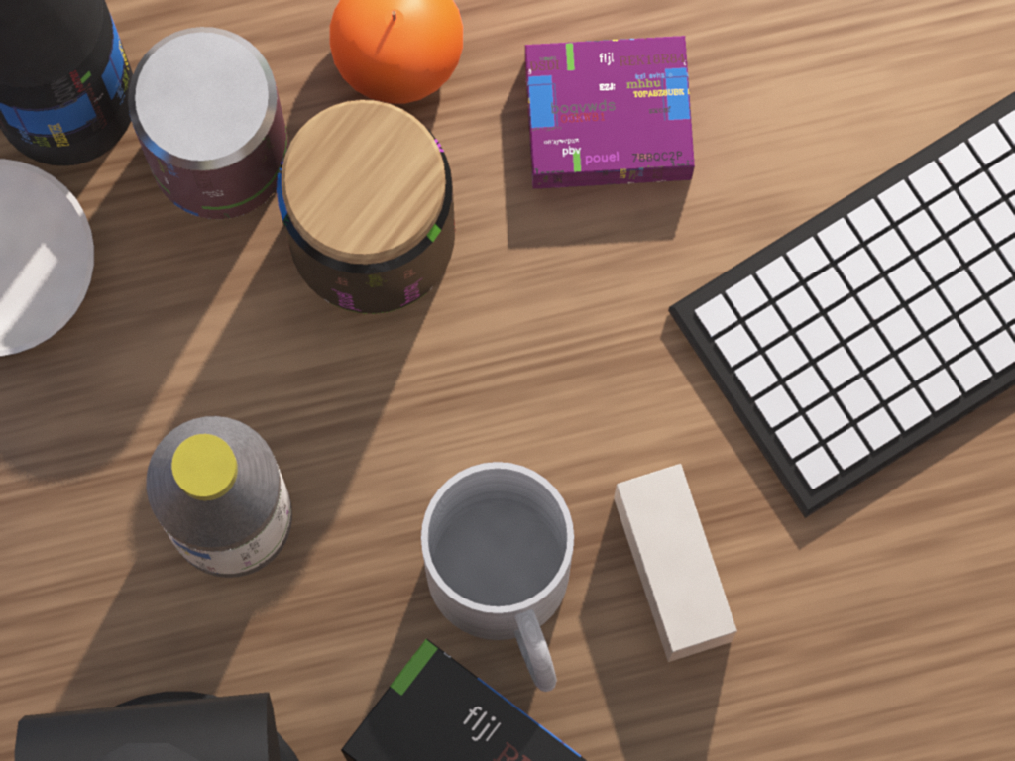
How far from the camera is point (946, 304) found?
1.757 metres

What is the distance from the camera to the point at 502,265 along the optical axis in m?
1.775

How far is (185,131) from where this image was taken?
65.94 inches

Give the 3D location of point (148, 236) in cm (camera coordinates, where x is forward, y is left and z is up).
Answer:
(177.8, 18.9, 7.6)

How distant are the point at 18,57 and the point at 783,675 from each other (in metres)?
0.499

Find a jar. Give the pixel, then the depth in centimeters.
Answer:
[367, 206], 165.8 centimeters

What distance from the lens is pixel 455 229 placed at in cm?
177.9

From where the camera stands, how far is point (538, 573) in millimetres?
1740

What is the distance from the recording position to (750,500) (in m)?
1.751

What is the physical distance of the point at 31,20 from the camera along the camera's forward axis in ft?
5.179

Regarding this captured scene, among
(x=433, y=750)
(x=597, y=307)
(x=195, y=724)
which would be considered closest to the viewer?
(x=195, y=724)

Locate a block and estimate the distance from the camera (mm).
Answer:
(674, 563), 1699 mm

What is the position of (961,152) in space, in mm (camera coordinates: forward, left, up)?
(1769, -238, 119)

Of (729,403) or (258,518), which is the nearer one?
(258,518)

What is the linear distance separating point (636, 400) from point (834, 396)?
10.2cm

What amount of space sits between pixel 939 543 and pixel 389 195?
0.342 metres

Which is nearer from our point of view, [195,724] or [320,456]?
[195,724]

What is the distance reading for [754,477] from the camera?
1754 millimetres

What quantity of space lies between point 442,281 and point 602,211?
9.2cm
